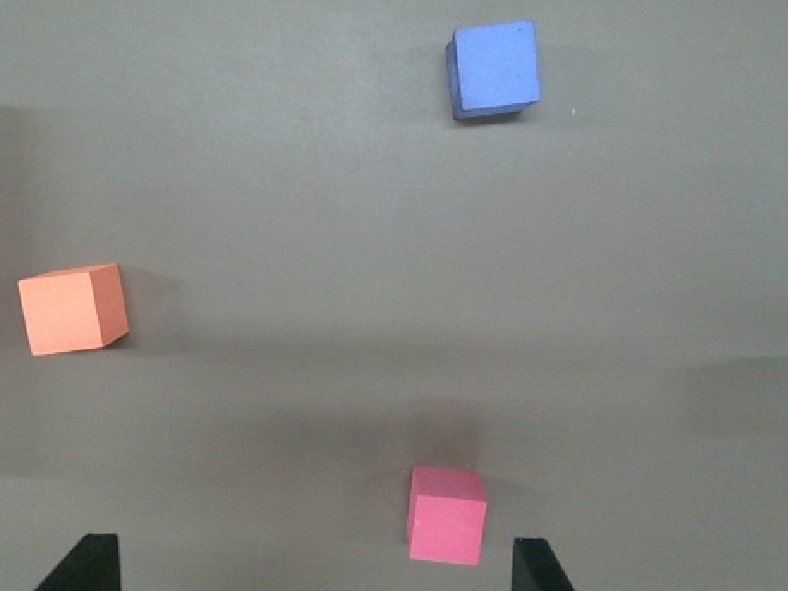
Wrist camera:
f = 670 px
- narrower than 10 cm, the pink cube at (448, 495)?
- yes
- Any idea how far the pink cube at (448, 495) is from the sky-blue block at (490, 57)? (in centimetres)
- about 34.8 cm
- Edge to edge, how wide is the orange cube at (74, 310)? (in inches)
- about 3.2 in
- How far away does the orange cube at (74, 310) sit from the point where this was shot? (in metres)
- about 0.528 m
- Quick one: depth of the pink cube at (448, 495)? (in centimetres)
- about 55.2 cm
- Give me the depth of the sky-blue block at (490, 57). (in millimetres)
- about 491 mm
